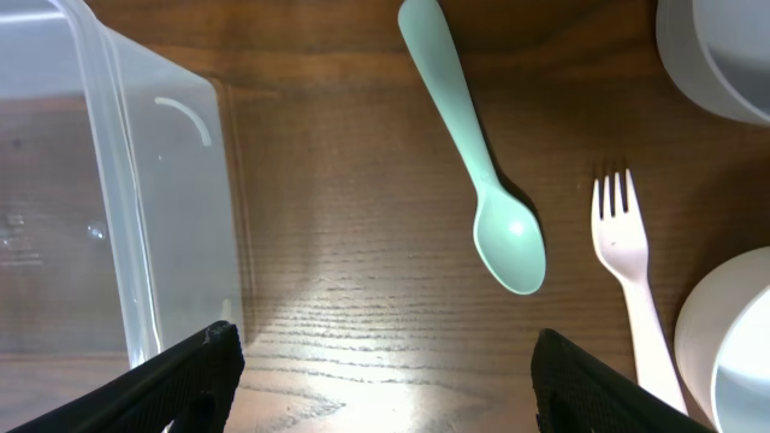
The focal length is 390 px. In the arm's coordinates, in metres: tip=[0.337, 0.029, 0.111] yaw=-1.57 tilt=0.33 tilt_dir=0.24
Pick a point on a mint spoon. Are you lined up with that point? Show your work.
Mint spoon: at (481, 181)
Where the gripper would land: (400, 253)
Gap right in the picture: about 0.041 m
Gap up in the picture: about 0.041 m
Picture right, in the arm's axes = (cos(yaw), sin(yaw)) = (cos(-1.57), sin(-1.57)) = (0.001, -1.000)
Picture up, in the arm's axes = (-sin(yaw), cos(yaw)) = (1.000, 0.001)
Move = gap right * picture right + gap up * picture up = 0.041 * (0.001, -1.000) + 0.041 * (1.000, 0.001) = (0.041, -0.041) m
Goal = tip + move = (0.337, 0.029) + (0.041, -0.041) = (0.378, -0.012) m
Distance to move = sqrt(0.041^2 + (-0.041)^2) = 0.058 m
Lined up (within 0.02 m)? 0.058 >= 0.02, so no
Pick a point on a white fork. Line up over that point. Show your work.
White fork: at (626, 265)
Where the gripper would land: (400, 253)
Gap right in the picture: about 0.118 m
Gap up in the picture: about -0.002 m
Picture right, in the arm's axes = (cos(yaw), sin(yaw)) = (cos(-1.57), sin(-1.57)) = (0.001, -1.000)
Picture up, in the arm's axes = (-sin(yaw), cos(yaw)) = (1.000, 0.001)
Move = gap right * picture right + gap up * picture up = 0.118 * (0.001, -1.000) + (-0.002) * (1.000, 0.001) = (-0.002, -0.118) m
Goal = tip + move = (0.337, 0.029) + (-0.002, -0.118) = (0.335, -0.089) m
Distance to move = sqrt((-0.002)^2 + (-0.118)^2) = 0.118 m
Lined up before the move (within 0.02 m)? 0.118 >= 0.02, so no
